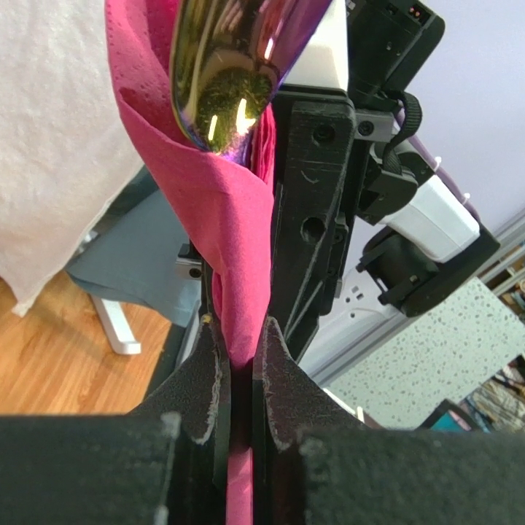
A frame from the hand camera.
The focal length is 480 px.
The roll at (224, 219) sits six centimetres from the gripper's fingertips.
